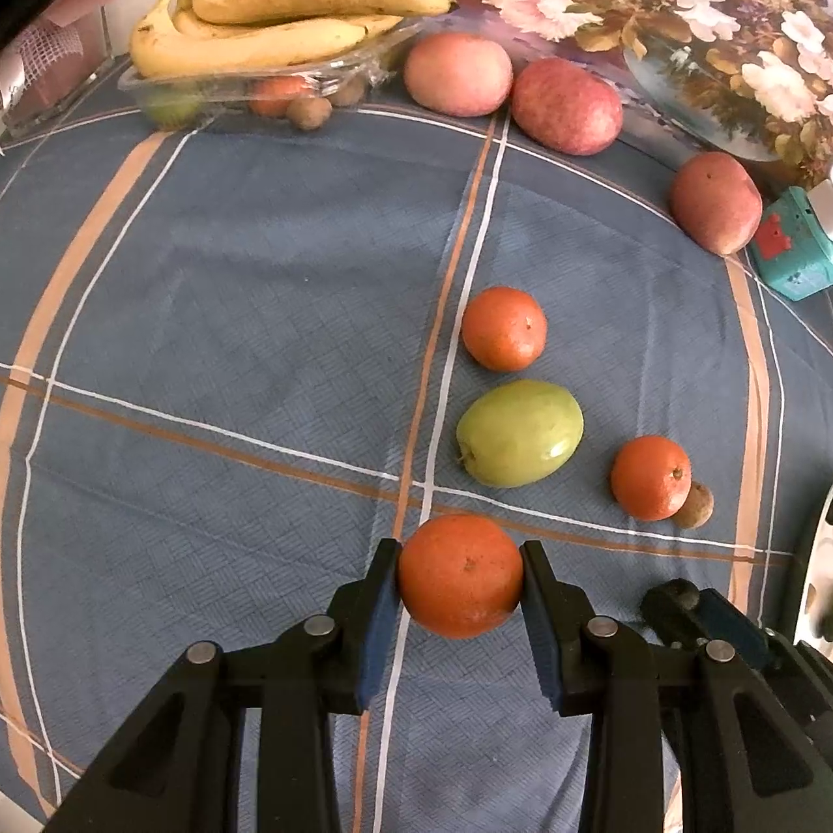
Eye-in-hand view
### Which side of the frame, left or right, would you cut away to lose the green fruit at <519, 431> while keeping the small brown fruit at <696, 510>?
left

### Which way would a fan aimed from the green fruit at <519, 431> at the small brown fruit at <696, 510> push the air, right or left as seen by the camera?
right

### Suppose the wrist-camera picture is spun 180 degrees. Of the small orange at <504, 322> or the small brown fruit at <696, 510>, which ends up closer to the image's bottom?
the small orange

